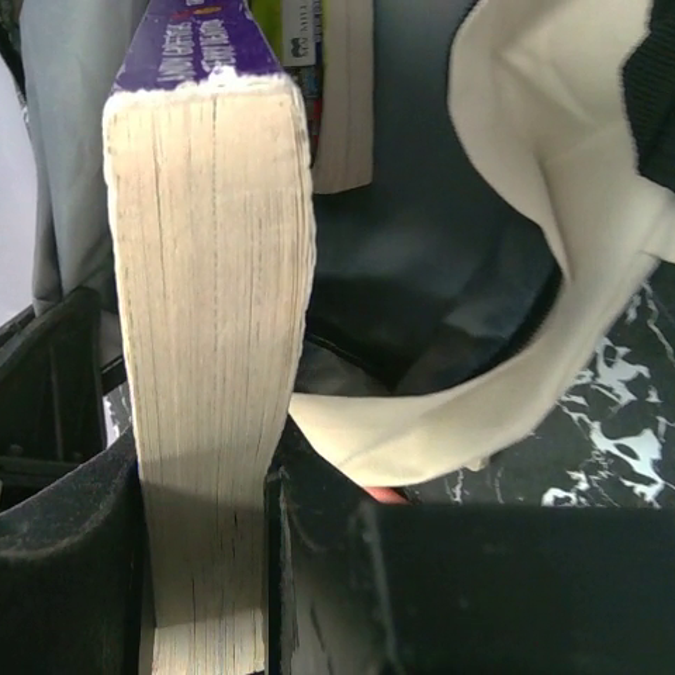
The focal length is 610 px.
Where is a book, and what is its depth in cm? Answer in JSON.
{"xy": [203, 120], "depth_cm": 6.7}
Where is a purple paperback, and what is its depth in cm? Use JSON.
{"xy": [203, 48], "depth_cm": 8.7}
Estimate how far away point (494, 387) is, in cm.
22.7
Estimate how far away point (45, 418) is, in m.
0.237
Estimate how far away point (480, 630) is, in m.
0.030
